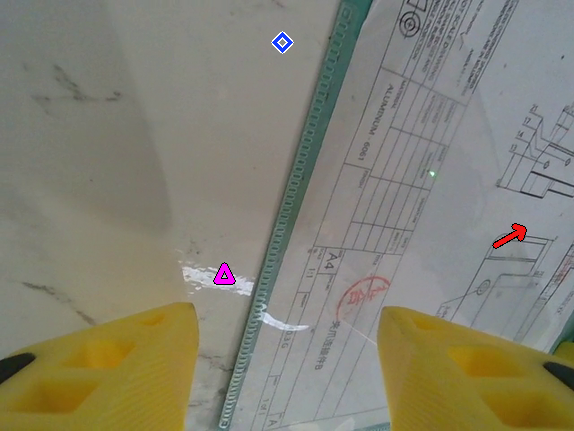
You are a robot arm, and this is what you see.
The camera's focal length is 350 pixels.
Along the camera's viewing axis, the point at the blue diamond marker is 80 mm out.
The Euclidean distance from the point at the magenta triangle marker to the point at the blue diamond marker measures 62 mm.
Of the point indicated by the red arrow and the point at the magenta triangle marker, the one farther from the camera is the point indicated by the red arrow.
